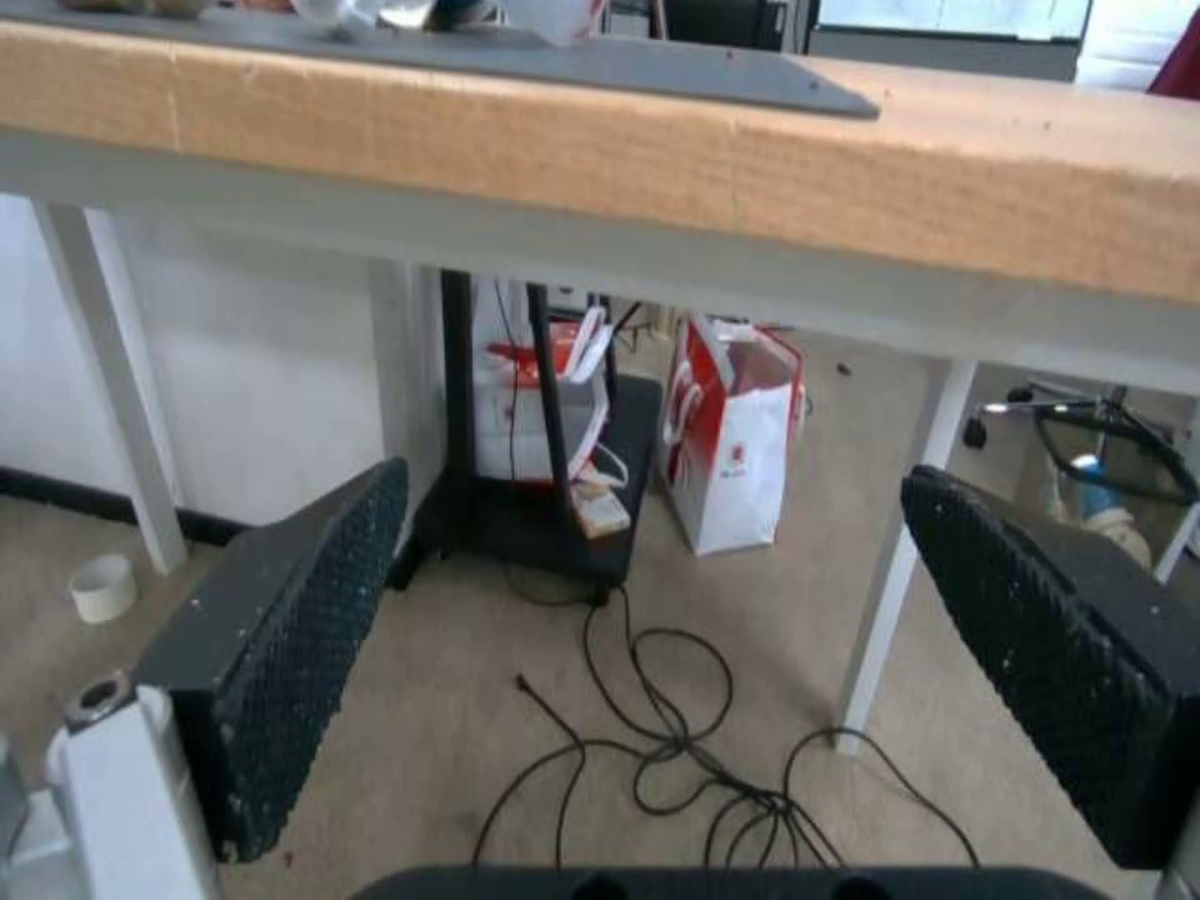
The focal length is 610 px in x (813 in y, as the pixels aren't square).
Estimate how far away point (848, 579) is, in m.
1.294
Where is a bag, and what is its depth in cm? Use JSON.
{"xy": [735, 395], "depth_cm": 116.4}
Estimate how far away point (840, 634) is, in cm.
117.2
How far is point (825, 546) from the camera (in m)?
1.375
